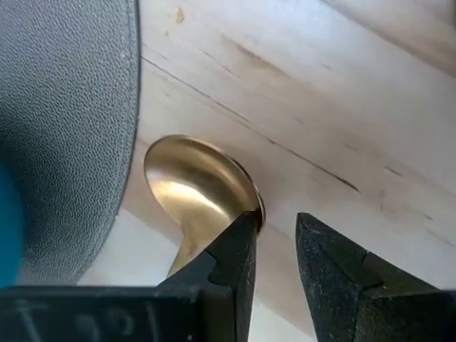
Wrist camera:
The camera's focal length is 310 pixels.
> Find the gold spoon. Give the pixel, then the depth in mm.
(198, 194), 125 millimeters
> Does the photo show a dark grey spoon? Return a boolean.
false
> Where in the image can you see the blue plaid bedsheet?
not in this picture
